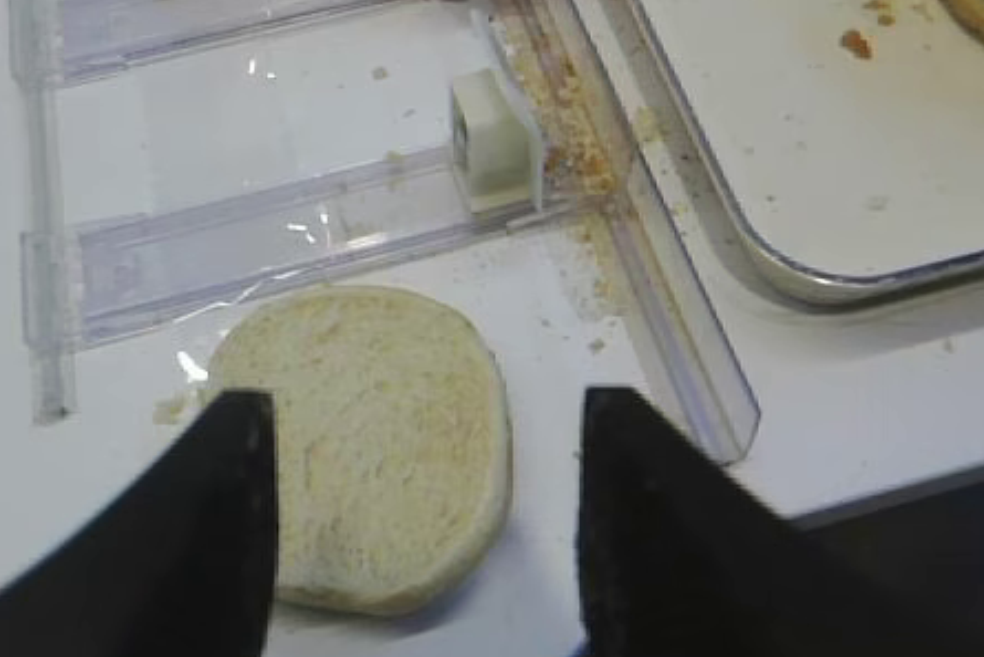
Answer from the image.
Sighting down the gripper, is the pale round slice at (381, 377) within 5 centimetres of that line?
No.
Along the approach direction, how far must the gripper still advance to reach the pale round slice at (381, 377)? Round it. Spell it out.
Fifteen centimetres.
